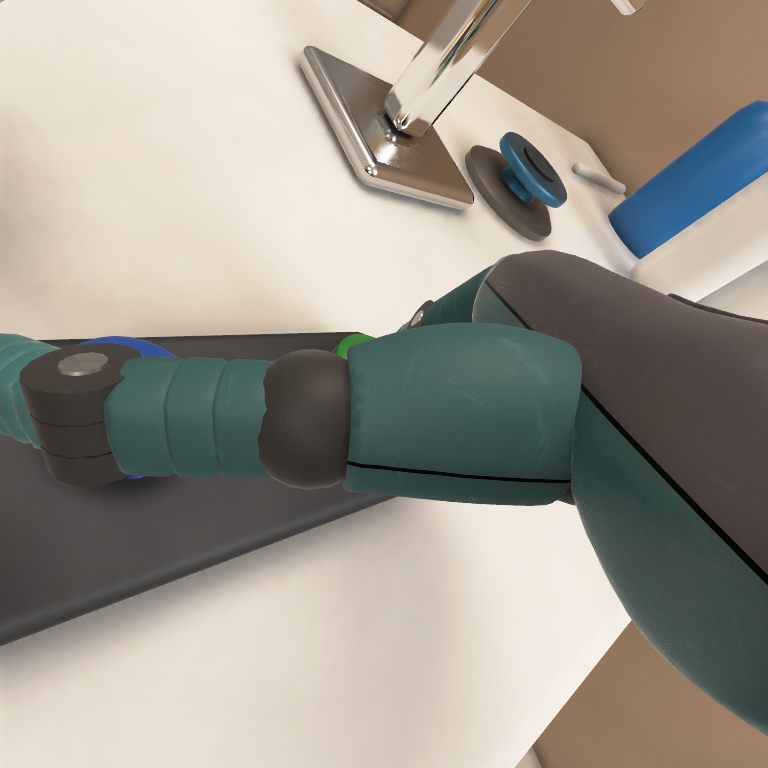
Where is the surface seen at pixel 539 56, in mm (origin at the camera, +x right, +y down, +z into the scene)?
(323, -680, 1041)

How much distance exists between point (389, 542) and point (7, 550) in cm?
13.4

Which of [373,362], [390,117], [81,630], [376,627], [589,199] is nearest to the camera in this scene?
[373,362]

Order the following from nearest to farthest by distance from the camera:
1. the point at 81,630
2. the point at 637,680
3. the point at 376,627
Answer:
the point at 81,630
the point at 376,627
the point at 637,680

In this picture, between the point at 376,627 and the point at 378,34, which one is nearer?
the point at 376,627

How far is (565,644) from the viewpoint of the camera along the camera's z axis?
9.74 inches

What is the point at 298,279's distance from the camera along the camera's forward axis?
260 millimetres

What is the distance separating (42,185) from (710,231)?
24.85 inches

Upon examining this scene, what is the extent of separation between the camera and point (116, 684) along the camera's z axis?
0.440 ft

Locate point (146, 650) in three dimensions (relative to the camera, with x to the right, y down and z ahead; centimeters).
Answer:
(-6.7, 7.5, 14.2)

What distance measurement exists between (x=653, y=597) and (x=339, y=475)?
4.4 cm

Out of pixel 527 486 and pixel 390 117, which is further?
pixel 390 117

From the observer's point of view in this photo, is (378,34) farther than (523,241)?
Yes

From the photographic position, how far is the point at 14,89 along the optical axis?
209 mm

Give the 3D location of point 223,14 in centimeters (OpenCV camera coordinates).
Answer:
(-11.2, -25.8, 34.9)

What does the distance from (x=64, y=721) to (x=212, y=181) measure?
22.9 centimetres

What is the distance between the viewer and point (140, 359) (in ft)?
0.255

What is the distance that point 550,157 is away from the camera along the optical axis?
736 millimetres

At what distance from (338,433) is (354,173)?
0.319 meters

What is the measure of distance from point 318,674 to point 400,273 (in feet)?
0.761

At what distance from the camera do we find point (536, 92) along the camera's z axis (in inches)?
41.43

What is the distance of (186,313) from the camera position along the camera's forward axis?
20.7 centimetres

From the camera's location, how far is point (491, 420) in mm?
72
